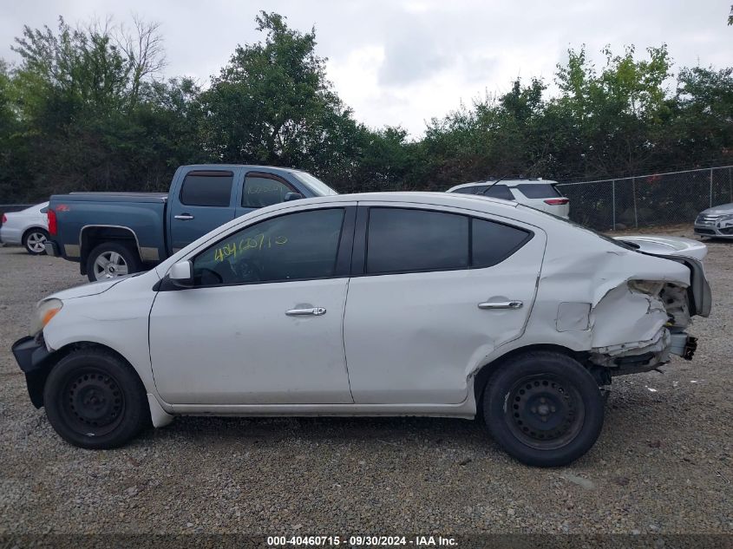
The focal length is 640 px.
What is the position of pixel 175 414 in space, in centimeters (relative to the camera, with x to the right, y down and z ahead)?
(-127, 93, 425)

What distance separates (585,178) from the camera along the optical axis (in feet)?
67.9

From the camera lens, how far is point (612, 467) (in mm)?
3836

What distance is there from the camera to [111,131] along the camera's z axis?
22000 millimetres

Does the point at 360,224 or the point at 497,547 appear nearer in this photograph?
the point at 497,547

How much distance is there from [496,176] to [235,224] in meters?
17.5

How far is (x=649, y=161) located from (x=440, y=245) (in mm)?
18949

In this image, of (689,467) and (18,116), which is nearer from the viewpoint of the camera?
(689,467)

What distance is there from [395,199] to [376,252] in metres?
0.41

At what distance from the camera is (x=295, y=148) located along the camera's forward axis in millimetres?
20719

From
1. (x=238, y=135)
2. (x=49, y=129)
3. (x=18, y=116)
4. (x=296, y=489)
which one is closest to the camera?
(x=296, y=489)

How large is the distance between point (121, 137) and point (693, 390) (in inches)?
822

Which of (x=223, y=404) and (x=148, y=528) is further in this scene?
(x=223, y=404)

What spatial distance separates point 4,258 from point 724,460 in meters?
17.1

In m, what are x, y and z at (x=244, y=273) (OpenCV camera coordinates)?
(-0.81, -0.01, 4.21)

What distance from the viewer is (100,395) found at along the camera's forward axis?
4258 millimetres

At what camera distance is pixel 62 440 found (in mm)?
4461

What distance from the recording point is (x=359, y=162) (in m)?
21.2

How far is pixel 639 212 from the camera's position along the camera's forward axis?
749 inches

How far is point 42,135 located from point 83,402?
25.1 m

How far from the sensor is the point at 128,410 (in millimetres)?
4211

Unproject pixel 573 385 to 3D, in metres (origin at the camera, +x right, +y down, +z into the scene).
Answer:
(1.22, 0.65, 3.75)

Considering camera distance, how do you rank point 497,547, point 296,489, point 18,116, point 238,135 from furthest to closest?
1. point 18,116
2. point 238,135
3. point 296,489
4. point 497,547
